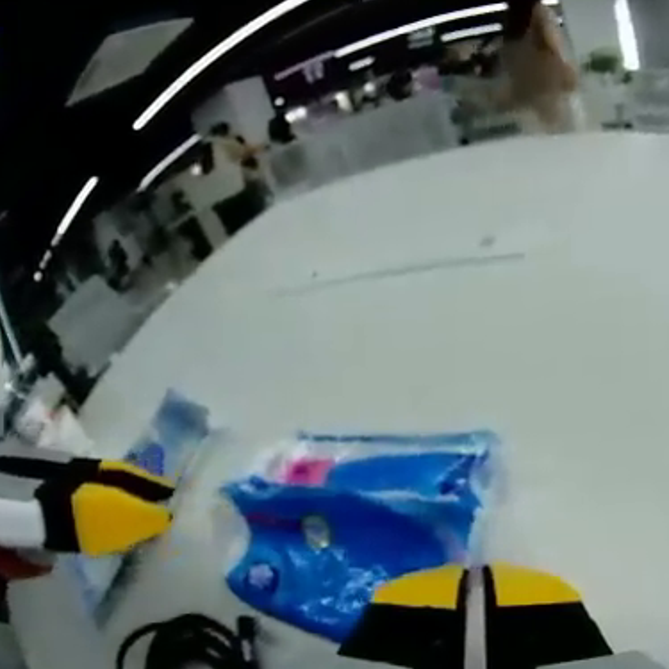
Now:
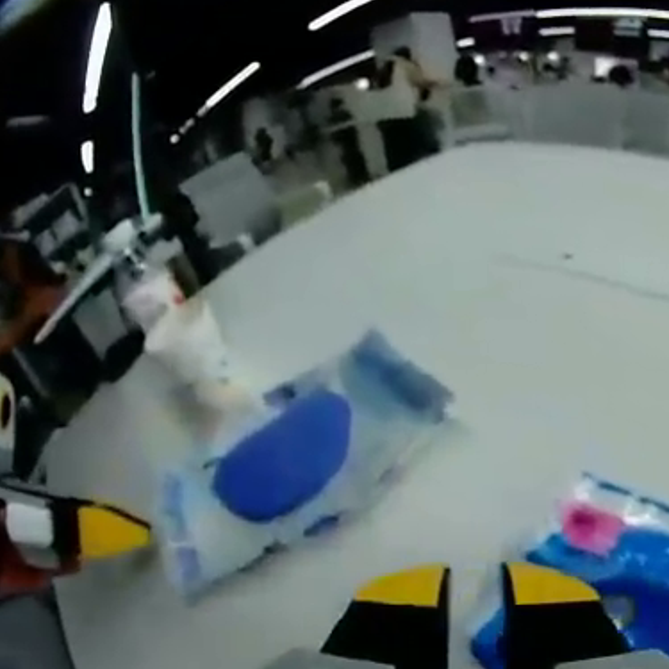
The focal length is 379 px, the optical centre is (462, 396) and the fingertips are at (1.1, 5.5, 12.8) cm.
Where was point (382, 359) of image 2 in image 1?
[176, 406]
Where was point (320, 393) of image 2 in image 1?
[146, 447]
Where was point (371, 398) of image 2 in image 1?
[172, 437]
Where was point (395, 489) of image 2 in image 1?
[186, 497]
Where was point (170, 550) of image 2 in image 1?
[77, 592]
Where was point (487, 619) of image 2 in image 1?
[236, 563]
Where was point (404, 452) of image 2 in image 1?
[188, 466]
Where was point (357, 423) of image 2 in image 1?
[167, 460]
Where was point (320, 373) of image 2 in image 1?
[146, 434]
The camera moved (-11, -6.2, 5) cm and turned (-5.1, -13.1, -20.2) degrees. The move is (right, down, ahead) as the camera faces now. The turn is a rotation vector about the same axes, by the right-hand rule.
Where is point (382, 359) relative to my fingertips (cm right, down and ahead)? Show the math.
Same point in image 1: (176, 406)
Lens distortion: too large to triangulate
Depth by eye ≈ 23.6 cm
Right of the camera = (x - centre x) · depth / focal length = (382 - 462) · 23.6 / 379 = -5.0 cm
Down from the camera = (y - centre y) · depth / focal length = (359 - 396) · 23.6 / 379 = -2.3 cm
From the fingertips = (right, down, depth) - fingertips = (-5.0, -2.3, 23.6) - (1.1, 5.5, 12.8) = (-6.1, -7.8, 10.8) cm
Between the fingers? no
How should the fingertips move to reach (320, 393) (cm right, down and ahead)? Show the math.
Same point in image 1: (146, 447)
Lens distortion: too large to triangulate
Depth by eye ≈ 25.0 cm
Right of the camera ≈ -9.8 cm
Down from the camera ≈ -0.2 cm
From the fingertips = (right, down, depth) - fingertips = (-9.8, -0.2, 25.0) - (1.1, 5.5, 12.8) = (-10.9, -5.7, 12.2) cm
Between the fingers? no
